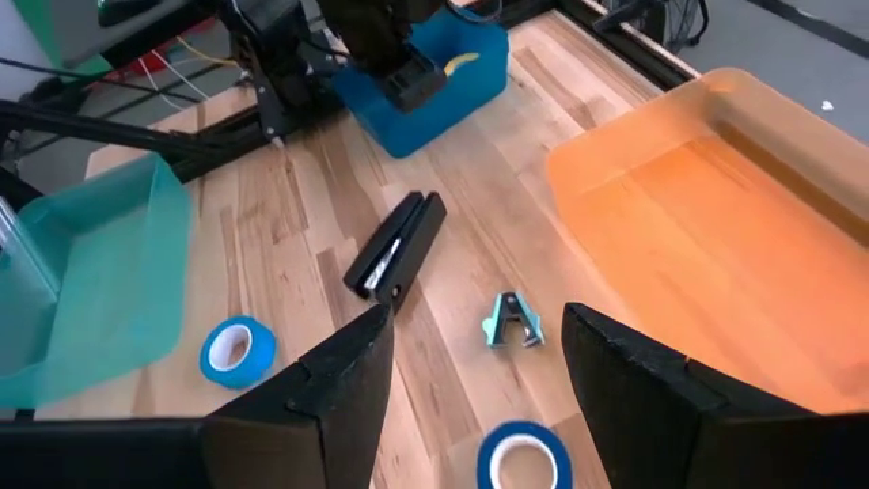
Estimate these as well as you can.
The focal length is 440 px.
If a printed copy of the photo were rotated by 180 degrees once, where would the roll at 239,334 be, left or right?
Answer: right
Suppose a half-photo thumbnail must include the roll. Which half, right or left, should it show?
Answer: left
Pulling the blue bin at 86,332 toward the side edge of the photo it's closest to: right or left?
Answer: left
